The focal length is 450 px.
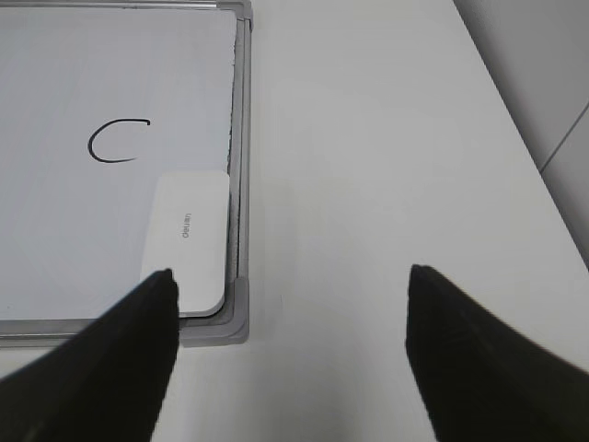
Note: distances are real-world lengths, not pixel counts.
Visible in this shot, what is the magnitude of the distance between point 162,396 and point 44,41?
1.819 ft

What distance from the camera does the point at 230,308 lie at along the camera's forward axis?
1.122 feet

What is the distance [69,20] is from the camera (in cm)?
56.2

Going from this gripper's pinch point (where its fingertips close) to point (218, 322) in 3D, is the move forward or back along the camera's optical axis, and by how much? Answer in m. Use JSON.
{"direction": "forward", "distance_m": 0.214}

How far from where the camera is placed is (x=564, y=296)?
1.217 feet

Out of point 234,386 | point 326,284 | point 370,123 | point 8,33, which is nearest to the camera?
point 234,386

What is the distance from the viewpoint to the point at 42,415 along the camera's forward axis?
60 mm

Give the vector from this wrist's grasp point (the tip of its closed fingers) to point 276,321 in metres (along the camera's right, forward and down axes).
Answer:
(-0.014, 0.228, 0.065)

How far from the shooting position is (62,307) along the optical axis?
344 mm

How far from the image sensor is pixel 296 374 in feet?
1.072

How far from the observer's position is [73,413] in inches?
2.48

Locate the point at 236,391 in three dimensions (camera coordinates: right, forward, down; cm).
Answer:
(-4.2, 31.9, 13.2)

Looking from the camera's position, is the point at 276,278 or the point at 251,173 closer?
the point at 276,278

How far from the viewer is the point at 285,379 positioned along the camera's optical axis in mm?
324

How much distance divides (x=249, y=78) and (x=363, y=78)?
0.433ft

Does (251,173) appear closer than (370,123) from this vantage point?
Yes

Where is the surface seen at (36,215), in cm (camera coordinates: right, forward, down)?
(-22.4, 39.2, 0.9)

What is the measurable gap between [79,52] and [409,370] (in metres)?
0.486

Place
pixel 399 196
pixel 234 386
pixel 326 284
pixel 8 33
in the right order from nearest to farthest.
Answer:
pixel 234 386 → pixel 326 284 → pixel 399 196 → pixel 8 33

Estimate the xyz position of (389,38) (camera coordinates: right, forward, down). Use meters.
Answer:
(0.119, 0.580, -0.212)

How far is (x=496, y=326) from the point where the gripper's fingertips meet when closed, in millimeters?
51

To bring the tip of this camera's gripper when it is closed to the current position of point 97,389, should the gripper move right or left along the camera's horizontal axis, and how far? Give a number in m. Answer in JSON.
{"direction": "left", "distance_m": 0.030}

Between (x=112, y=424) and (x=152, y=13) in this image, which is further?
(x=152, y=13)

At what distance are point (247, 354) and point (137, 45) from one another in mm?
392

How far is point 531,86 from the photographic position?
19.46 inches

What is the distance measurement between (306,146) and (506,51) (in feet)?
0.912
